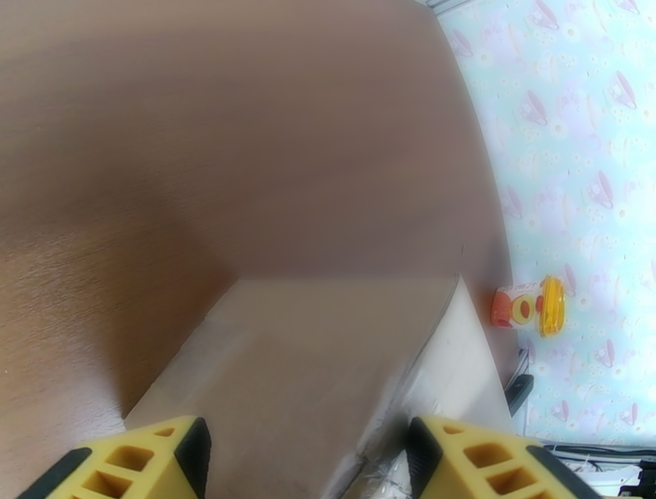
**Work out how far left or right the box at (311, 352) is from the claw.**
left 0.2 cm

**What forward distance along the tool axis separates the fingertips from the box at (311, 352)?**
3.7 cm

